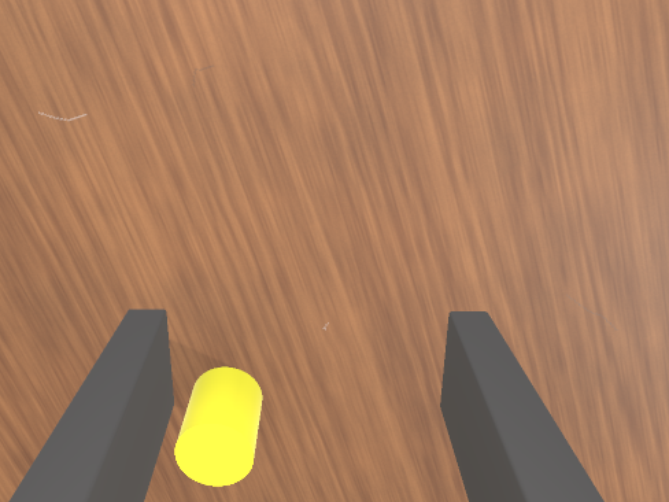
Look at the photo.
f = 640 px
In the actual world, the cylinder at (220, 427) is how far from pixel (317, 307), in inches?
About 2.4 in.
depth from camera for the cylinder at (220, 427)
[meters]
About 0.251 m.
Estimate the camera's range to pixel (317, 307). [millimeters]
About 271 mm.
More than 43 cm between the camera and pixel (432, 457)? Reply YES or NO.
NO.
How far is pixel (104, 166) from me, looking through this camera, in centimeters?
About 24.4 cm.
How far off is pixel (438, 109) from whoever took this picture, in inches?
About 9.3 in.
